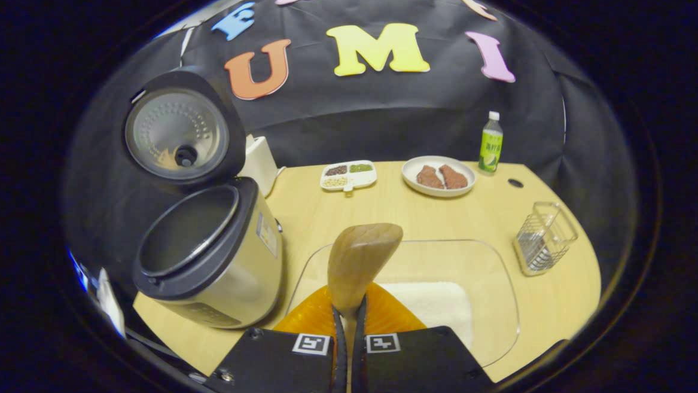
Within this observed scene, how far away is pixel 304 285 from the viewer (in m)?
0.274

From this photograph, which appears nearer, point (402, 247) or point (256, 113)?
point (402, 247)

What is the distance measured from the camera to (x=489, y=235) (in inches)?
11.33

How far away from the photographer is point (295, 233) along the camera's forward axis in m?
0.393

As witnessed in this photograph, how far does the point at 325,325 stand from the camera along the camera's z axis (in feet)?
0.251

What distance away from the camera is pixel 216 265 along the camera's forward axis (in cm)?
12.4

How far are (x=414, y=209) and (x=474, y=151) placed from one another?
0.564 meters

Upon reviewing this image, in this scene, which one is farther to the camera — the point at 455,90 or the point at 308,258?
the point at 455,90

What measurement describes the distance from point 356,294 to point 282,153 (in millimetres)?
774

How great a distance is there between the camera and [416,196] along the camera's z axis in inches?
17.23

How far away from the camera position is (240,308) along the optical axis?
14.4 cm

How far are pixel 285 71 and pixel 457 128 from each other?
0.733m

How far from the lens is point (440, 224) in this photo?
0.345 meters

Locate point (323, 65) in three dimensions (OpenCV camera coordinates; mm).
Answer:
(-90, -566, 558)

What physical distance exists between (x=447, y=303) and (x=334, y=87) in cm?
77.5

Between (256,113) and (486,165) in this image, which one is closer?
(486,165)

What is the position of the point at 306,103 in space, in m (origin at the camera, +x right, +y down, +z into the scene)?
(-0.159, -0.410, 0.646)
